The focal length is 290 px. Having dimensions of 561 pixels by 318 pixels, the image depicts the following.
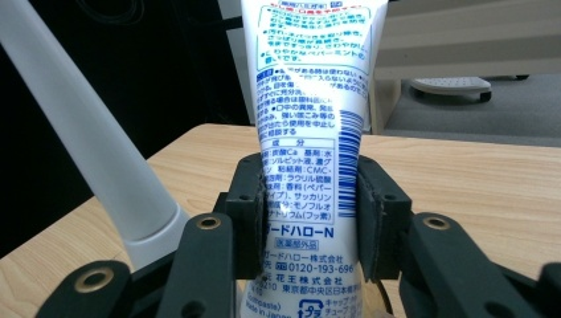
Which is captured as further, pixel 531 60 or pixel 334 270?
pixel 531 60

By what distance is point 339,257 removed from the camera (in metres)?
0.083

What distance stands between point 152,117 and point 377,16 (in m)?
1.361

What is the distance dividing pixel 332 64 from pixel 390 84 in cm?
156.7

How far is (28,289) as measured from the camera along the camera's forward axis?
27.8cm

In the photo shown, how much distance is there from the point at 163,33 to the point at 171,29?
7.4 cm

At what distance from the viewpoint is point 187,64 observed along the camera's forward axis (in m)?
1.292

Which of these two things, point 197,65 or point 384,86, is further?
point 384,86

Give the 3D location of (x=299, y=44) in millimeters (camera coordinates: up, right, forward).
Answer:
(35, 6, 87)

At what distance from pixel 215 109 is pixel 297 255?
1.373m

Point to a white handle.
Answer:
(85, 139)

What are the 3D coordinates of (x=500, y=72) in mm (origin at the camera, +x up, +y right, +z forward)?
(312, 790, 1016)

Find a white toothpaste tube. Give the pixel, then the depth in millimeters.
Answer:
(307, 111), 85 millimeters

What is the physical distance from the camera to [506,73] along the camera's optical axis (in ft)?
3.314

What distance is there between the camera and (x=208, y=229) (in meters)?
0.068

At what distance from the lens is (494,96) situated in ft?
4.805

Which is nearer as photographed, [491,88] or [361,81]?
[361,81]

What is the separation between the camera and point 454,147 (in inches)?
12.29

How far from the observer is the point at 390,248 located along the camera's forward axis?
0.076 m
